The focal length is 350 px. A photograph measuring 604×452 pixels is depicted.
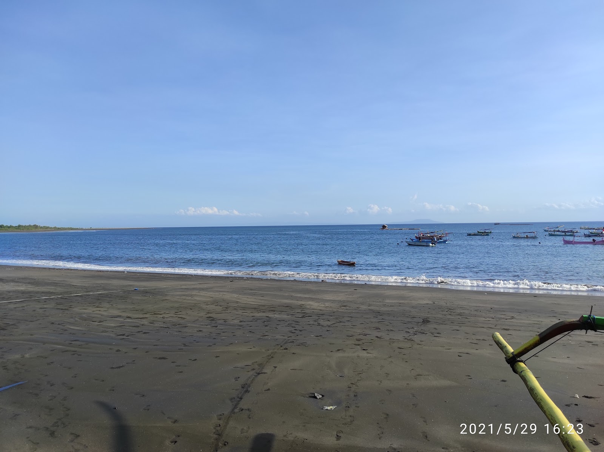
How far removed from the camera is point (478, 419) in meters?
4.92

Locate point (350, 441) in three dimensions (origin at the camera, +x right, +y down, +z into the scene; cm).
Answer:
(62, 273, 438)

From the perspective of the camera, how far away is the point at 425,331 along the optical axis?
941cm

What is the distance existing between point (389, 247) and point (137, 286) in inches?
1957

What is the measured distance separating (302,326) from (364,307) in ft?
12.0

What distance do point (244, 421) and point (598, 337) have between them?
9023 millimetres

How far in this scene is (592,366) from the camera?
22.3 feet

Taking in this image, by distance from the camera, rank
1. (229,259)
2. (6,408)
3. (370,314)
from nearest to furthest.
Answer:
(6,408) → (370,314) → (229,259)

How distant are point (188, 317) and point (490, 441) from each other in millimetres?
9026

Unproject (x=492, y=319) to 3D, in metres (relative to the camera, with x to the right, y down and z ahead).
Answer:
(6.00, 2.95, 10.87)

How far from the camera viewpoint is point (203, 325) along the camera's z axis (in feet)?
33.0

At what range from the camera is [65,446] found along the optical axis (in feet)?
14.2

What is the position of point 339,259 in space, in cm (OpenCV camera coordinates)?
(447, 392, 4072)

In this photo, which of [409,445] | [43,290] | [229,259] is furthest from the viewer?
[229,259]

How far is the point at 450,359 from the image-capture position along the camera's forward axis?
716 centimetres

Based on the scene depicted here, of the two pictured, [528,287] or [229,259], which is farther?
[229,259]

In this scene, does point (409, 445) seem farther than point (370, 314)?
No

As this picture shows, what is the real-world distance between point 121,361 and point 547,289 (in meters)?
20.5

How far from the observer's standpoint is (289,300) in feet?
47.6

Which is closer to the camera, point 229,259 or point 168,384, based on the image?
point 168,384

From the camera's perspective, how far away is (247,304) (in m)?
13.4

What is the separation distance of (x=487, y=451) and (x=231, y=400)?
11.7ft

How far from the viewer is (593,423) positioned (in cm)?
476
